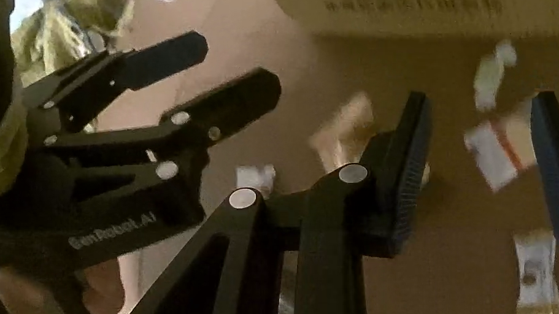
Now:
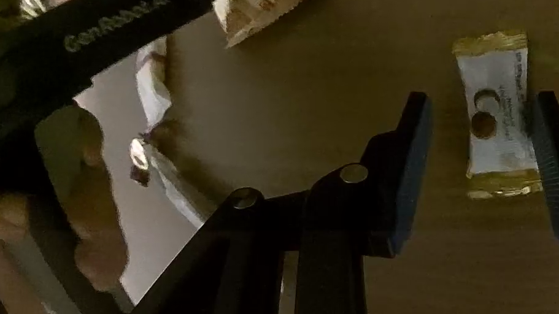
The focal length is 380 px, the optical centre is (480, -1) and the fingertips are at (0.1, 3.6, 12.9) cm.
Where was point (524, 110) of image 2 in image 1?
[553, 273]
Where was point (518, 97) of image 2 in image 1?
[549, 264]
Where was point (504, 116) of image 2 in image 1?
[541, 275]
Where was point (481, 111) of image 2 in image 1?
[528, 273]
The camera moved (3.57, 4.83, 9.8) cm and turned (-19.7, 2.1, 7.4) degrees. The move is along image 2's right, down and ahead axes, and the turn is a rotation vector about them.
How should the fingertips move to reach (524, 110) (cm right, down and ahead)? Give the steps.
In image 1: (553, 273)
Lens distortion: too large to triangulate
Estimated depth ≈ 12.2 cm
Right of the camera ≈ 1.5 cm
Down from the camera ≈ 3.7 cm
Offset = (right, down, depth) - fingertips = (1.5, 3.7, 12.2) - (0.1, 3.6, 12.9) = (1.4, 0.1, -0.7) cm
Would closing now pinch that exact spot? yes
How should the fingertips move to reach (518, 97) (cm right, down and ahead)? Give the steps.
In image 1: (549, 264)
Lens distortion: too large to triangulate
Estimated depth ≈ 12.3 cm
Right of the camera = (x - centre x) · depth / focal length = (518 - 480) · 12.3 / 380 = 1.2 cm
Down from the camera = (y - centre y) · depth / focal length = (97 - (-1)) · 12.3 / 380 = 3.2 cm
Offset = (right, down, depth) - fingertips = (1.2, 3.2, 12.3) - (0.1, 3.6, 12.9) = (1.1, -0.4, -0.6) cm
Would closing now pinch that exact spot? yes
